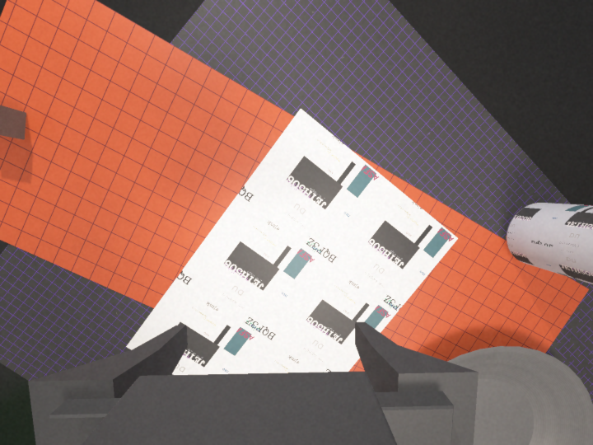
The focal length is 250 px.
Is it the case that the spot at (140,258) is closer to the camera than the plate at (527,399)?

Yep.

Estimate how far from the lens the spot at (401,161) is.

250 millimeters.

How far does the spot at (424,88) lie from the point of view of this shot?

242 millimeters.

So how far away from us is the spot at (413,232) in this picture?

260 millimeters.

